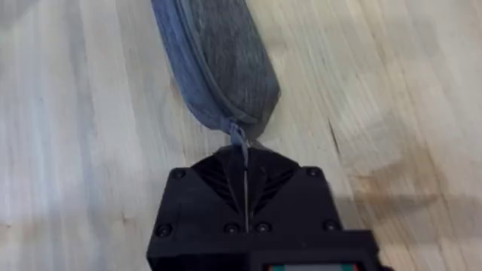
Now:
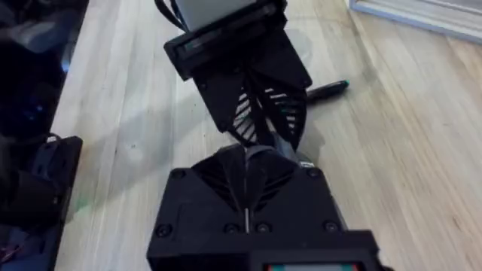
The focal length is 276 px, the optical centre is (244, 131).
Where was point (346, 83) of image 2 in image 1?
out of view
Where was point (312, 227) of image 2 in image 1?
on the gripper
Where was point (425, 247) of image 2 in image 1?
out of view
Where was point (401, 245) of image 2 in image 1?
out of view
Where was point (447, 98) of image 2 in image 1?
out of view
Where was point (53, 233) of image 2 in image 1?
out of view
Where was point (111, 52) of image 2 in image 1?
out of view
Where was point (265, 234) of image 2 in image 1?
on the gripper
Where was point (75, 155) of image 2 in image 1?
out of view
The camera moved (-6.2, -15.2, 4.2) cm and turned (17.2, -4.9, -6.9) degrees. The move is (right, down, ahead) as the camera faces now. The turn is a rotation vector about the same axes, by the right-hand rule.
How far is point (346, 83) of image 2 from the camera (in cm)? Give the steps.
Match in image 1: out of view, so can't triangulate
Estimated depth ≈ 33.4 cm
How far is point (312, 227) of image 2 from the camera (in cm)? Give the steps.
Match in image 1: it moves with the camera, so can't triangulate
Estimated depth ≈ 11.2 cm
